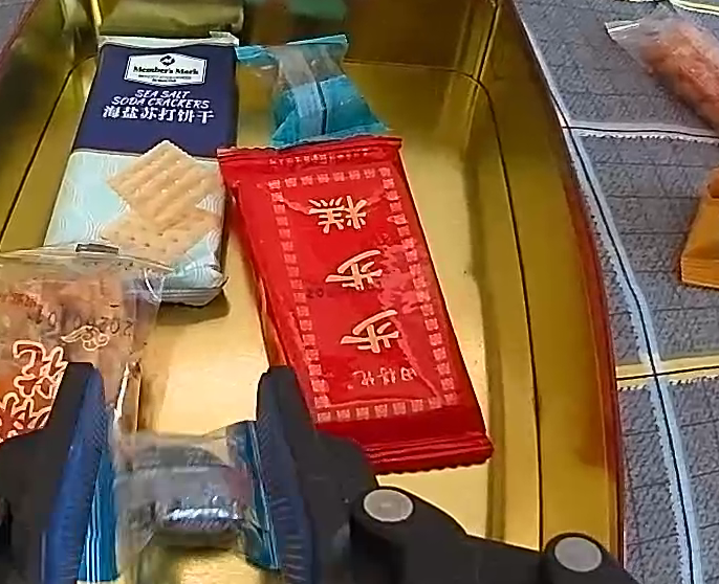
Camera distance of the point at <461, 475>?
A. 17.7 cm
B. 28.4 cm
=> A
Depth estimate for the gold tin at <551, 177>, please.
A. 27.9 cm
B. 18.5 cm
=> B
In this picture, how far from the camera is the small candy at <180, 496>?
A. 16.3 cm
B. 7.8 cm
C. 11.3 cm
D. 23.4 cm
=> C
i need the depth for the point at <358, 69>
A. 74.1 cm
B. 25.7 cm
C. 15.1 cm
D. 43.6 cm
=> B
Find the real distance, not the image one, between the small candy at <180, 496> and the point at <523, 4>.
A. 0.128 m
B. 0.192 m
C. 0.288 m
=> C
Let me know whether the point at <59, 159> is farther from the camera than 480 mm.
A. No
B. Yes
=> A
